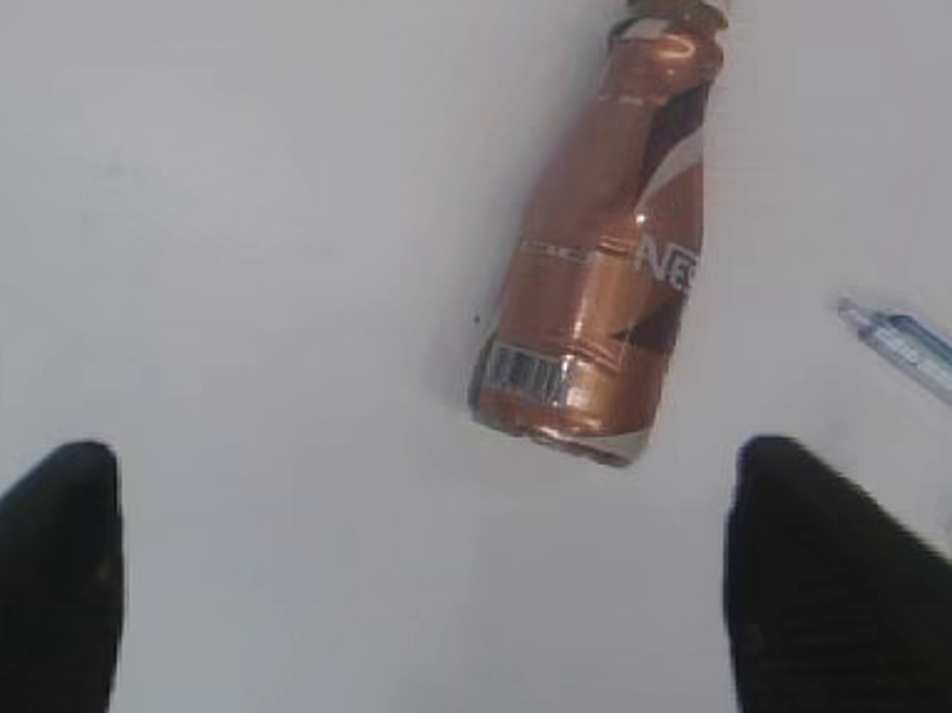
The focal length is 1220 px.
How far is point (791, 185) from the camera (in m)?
0.423
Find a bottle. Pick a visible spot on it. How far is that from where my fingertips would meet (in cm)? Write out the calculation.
Where the fingertips would meet: at (425, 527), depth ≈ 12.0 cm
Bottle: at (575, 358), depth ≈ 35.9 cm
Forward = object depth − fingertip depth = 35.9 − 12.0 = 23.9 cm
Right of the fingertips ≈ 4.9 cm
Down from the fingertips ≈ 1.3 cm
Distance = √(forward² + right² + down²) = √(23.9² + 4.9² + 1.3²) = 24.4 cm
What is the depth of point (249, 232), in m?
0.416
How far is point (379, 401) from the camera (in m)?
0.412
